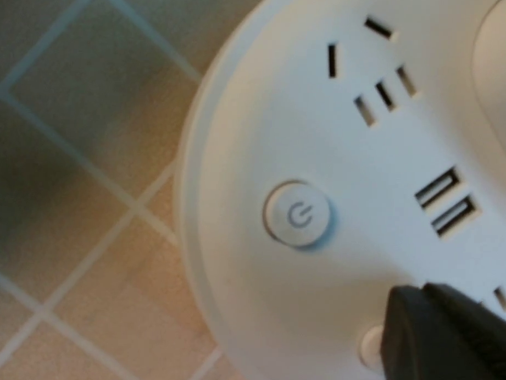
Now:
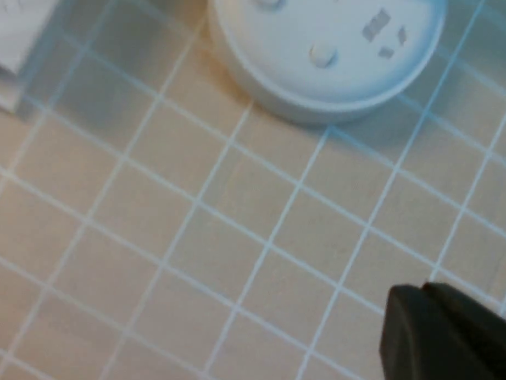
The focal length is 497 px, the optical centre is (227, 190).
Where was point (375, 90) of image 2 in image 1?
out of view
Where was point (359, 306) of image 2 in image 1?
out of view
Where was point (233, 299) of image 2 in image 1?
out of view
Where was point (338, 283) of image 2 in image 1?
out of view
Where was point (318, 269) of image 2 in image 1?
out of view
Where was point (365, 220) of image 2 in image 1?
out of view
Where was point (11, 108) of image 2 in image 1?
out of view
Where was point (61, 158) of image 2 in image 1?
out of view
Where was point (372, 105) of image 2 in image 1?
out of view
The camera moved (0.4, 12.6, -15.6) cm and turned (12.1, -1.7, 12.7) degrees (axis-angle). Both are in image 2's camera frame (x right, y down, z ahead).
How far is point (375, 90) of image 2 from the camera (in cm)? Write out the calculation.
In image 1: out of view, so can't triangulate
Depth ≈ 26.8 cm
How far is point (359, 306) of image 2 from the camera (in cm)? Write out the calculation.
In image 1: out of view, so can't triangulate
Depth ≈ 29.0 cm
